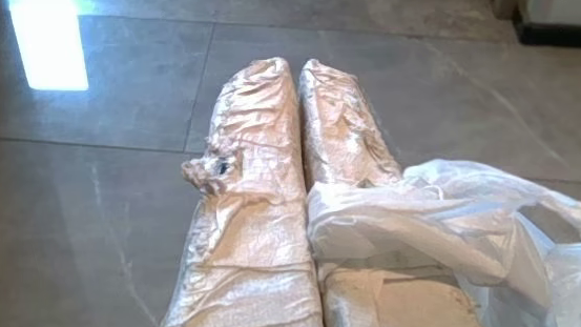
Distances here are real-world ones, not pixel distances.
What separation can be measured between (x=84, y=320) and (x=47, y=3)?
30.87 inches

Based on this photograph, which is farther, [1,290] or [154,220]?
[154,220]

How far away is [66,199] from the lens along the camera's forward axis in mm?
993

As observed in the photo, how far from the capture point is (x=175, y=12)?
1.374m

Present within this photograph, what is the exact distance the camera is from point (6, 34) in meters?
1.286

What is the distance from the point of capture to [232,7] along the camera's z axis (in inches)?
54.80

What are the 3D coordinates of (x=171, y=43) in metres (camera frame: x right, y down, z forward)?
(-0.234, -0.233, 1.293)

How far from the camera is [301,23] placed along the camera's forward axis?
136.5 centimetres

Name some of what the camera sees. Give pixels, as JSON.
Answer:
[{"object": "trash bag", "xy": [505, 268]}]

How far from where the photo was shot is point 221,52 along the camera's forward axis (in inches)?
50.34

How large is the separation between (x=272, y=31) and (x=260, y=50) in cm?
6.7

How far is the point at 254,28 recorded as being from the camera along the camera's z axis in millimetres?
1345

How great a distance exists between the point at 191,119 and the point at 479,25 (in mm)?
639

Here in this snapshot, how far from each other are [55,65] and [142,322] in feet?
1.914

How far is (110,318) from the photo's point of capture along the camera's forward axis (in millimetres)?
859

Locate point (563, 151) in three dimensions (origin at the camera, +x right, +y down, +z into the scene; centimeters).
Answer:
(43.9, -2.0, 113.5)

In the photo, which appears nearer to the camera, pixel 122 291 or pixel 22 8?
pixel 122 291
